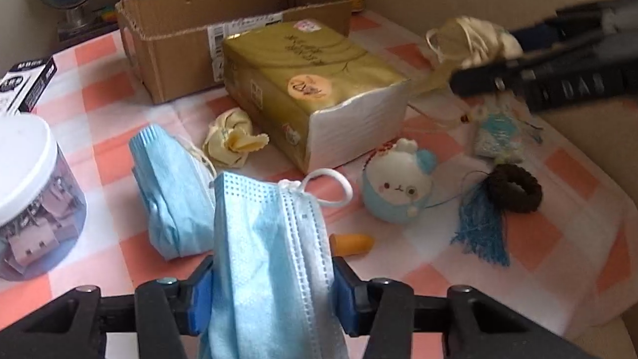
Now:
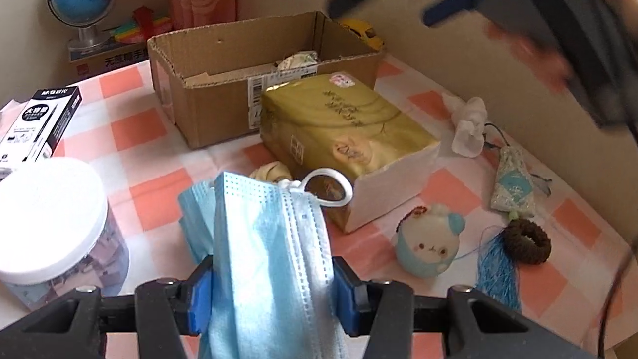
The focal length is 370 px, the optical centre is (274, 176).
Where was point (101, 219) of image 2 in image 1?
[48, 166]
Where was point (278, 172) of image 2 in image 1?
[237, 118]
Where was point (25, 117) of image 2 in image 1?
[0, 89]
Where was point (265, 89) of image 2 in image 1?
[226, 38]
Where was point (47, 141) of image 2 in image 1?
[19, 109]
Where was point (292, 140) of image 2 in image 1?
[252, 85]
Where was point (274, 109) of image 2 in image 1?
[234, 56]
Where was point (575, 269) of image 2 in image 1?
[572, 221]
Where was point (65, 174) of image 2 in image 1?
[20, 127]
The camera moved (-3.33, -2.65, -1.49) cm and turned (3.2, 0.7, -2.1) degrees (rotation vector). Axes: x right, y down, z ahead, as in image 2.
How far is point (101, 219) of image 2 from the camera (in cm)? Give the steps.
Same point in image 1: (48, 166)
Lens distortion: too large to triangulate
Depth by eye: about 20.7 cm
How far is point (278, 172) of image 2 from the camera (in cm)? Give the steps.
Same point in image 1: (237, 118)
Lens distortion: small
Without the rotation = (237, 118) rotated by (-3.2, -0.7, 2.1) degrees = (234, 138)
Shift in x = 234 - 278 = -44 px
Pixels from centre = 234 - 274 = -40 px
Depth = (focal length * move right - pixels from centre * move ahead) / shift = (370 * (-3.33) - (-40) * (-1.49)) / (-44) = (-1232.1 - 59.6) / (-44) = -1291.7 / (-44) = 29.4 cm
